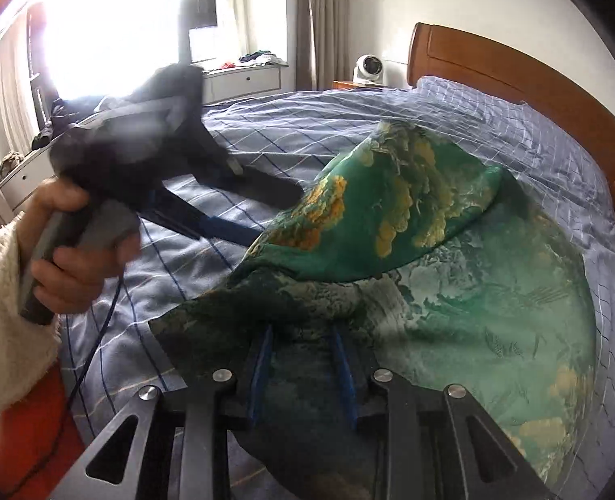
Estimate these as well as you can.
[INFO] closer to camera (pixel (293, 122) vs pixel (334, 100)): pixel (293, 122)
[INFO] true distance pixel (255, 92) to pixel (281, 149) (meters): 1.746
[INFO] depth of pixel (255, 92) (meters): 1.673
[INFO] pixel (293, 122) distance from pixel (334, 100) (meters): 0.275
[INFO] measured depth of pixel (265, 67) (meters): 1.578
